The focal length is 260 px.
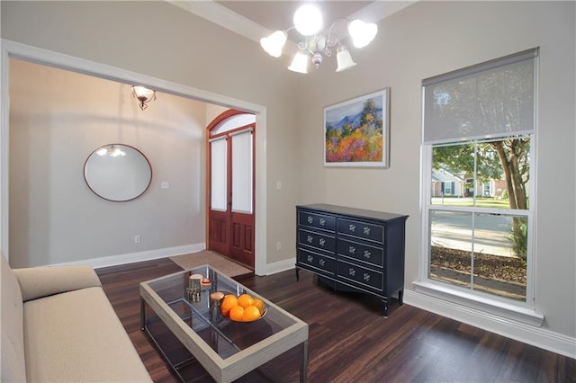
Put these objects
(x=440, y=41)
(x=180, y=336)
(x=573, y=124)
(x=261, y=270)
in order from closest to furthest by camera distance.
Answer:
1. (x=180, y=336)
2. (x=573, y=124)
3. (x=440, y=41)
4. (x=261, y=270)

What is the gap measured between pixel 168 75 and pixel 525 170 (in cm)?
339

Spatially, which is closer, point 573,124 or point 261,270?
point 573,124

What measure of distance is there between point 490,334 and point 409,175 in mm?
1510

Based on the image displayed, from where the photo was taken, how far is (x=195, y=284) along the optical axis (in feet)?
6.73

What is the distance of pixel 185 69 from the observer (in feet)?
9.25

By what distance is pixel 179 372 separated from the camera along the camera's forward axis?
1701 millimetres

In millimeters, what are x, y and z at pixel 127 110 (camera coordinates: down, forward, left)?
(-1255, 3973, 2476)

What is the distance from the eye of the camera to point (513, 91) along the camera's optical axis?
6.78 feet

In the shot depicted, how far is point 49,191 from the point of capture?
11.1ft

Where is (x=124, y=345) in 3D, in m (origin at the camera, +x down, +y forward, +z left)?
(0.76, 1.26, 0.80)

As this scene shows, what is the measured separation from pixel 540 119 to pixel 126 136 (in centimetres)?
485

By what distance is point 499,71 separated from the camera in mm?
2137

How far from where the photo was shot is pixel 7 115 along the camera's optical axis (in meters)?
1.96

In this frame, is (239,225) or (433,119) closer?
(433,119)

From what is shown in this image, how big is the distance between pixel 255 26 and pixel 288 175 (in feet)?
6.54

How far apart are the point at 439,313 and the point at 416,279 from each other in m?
0.35

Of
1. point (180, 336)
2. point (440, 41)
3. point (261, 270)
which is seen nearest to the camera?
point (180, 336)

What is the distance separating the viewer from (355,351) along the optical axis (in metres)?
1.93

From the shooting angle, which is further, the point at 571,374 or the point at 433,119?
the point at 433,119

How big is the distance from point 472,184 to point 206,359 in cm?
252

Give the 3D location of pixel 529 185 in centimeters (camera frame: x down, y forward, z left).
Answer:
(-5, 205, -192)

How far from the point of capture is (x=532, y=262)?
204 cm
